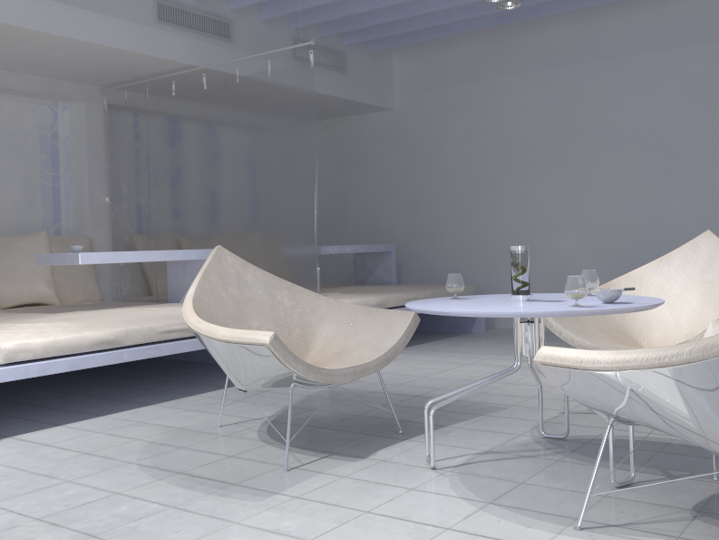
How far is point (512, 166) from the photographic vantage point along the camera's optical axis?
6.84 meters

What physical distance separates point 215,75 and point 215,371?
219 cm

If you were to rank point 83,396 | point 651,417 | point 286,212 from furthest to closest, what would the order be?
point 286,212 → point 83,396 → point 651,417

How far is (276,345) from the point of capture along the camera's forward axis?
2577mm

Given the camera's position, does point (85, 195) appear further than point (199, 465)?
Yes

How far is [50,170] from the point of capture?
580 cm

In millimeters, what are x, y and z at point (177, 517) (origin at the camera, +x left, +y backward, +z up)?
(505, -2224, -685)

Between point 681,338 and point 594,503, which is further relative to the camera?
point 681,338

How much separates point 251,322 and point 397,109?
183 inches

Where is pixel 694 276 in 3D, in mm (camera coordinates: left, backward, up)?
(-1458, -3582, -26)

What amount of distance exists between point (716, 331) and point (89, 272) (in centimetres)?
437

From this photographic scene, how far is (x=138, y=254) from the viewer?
469 cm

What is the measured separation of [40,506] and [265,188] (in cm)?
298

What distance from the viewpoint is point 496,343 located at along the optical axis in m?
5.92

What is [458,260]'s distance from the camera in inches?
282

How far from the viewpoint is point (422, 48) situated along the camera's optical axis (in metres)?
7.28

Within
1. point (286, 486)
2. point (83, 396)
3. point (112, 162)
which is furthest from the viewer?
point (112, 162)

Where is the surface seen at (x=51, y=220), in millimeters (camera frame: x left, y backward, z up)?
(2266, -5801, 359)

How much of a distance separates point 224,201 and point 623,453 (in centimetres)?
320

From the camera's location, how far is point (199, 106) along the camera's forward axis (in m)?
5.33

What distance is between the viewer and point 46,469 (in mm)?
2743

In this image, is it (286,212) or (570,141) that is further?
(570,141)

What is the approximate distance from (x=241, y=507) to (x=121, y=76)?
4.13 metres
